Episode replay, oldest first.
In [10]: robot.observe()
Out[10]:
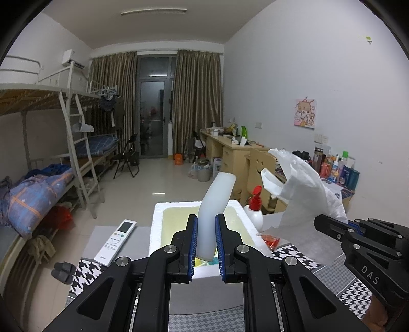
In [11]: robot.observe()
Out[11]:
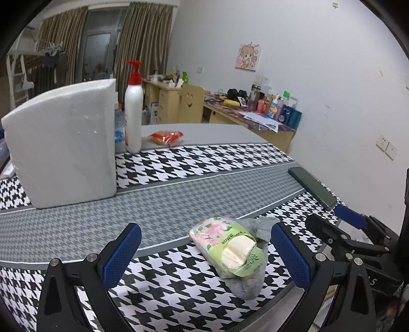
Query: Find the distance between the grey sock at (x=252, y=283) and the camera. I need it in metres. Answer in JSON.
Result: {"estimate_m": 0.13}
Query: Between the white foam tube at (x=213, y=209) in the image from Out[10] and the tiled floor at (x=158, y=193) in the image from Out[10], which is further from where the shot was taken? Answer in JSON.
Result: {"estimate": "tiled floor"}
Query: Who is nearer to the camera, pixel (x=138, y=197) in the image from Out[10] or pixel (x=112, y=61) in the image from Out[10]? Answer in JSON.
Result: {"estimate": "pixel (x=138, y=197) in the image from Out[10]"}
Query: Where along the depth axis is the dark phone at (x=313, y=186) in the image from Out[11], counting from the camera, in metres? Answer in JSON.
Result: {"estimate_m": 0.33}
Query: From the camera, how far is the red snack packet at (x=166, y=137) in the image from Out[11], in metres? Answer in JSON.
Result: {"estimate_m": 0.36}
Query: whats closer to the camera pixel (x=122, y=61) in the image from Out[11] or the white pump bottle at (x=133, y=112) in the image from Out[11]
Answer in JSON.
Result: {"estimate": "white pump bottle at (x=133, y=112) in the image from Out[11]"}
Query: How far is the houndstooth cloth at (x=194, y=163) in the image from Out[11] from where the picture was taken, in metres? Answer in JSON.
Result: {"estimate_m": 0.33}
